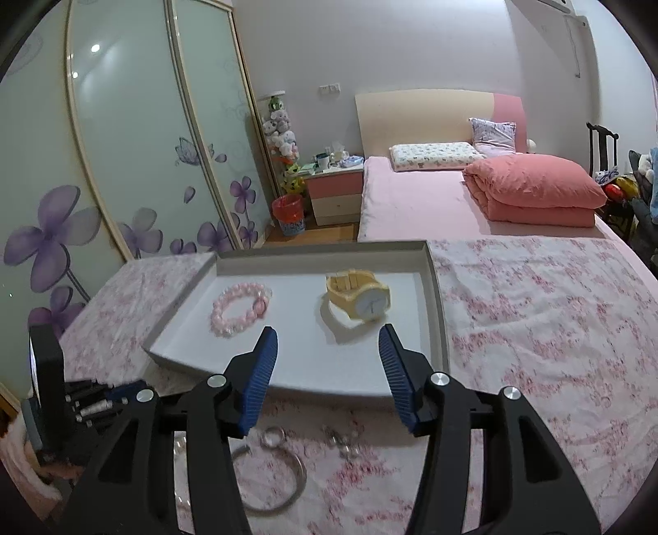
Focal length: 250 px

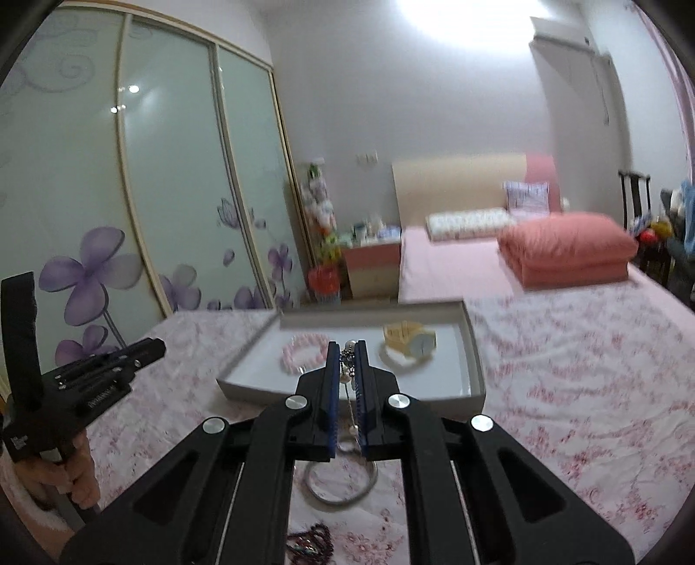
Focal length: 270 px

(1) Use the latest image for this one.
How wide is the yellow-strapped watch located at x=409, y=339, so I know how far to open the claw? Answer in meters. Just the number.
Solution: 0.07
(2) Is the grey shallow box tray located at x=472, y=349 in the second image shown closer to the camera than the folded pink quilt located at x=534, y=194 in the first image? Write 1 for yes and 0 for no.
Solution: 1
